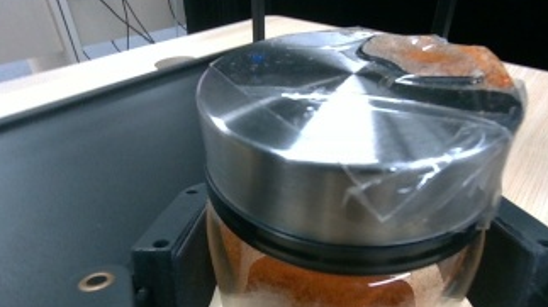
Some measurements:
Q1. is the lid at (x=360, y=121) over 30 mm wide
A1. Yes

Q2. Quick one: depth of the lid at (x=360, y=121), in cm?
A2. 6.0

